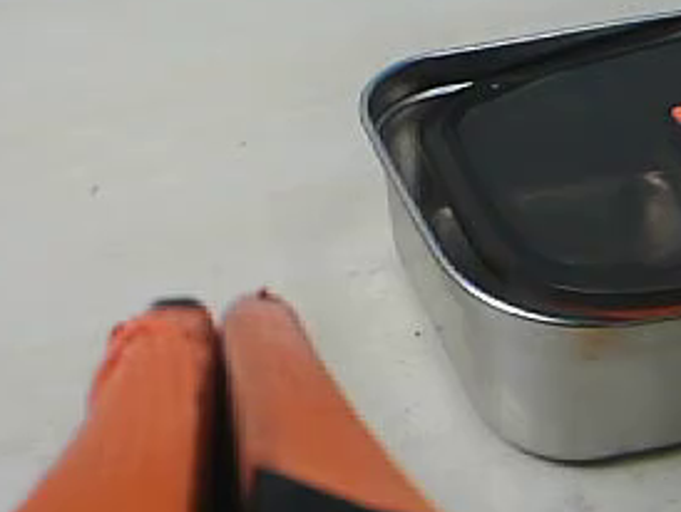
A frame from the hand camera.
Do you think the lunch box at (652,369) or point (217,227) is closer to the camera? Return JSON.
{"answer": "lunch box at (652,369)"}

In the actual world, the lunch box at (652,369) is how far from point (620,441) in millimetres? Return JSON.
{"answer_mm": 27}

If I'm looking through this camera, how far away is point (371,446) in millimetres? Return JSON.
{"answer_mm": 93}

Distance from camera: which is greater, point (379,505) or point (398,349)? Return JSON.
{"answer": "point (398,349)"}

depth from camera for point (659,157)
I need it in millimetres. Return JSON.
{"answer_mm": 355}

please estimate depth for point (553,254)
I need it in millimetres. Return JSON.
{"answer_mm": 325}

